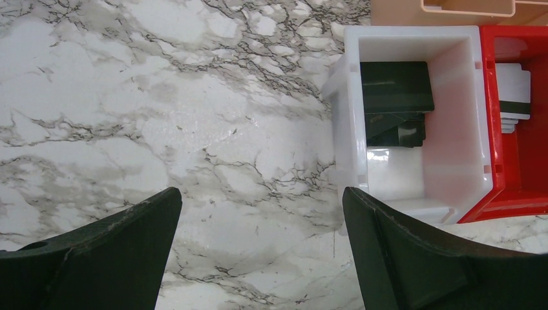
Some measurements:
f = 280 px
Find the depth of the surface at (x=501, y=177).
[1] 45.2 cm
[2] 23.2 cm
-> 2
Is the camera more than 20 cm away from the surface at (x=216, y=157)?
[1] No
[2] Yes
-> 2
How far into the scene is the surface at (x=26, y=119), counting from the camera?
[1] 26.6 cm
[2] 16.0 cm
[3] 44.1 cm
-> 1
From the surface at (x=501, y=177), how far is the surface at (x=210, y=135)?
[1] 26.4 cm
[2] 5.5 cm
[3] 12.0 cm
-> 1
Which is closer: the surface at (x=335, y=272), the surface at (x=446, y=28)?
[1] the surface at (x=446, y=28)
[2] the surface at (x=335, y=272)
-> 1
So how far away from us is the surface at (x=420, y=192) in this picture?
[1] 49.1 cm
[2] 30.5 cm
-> 2
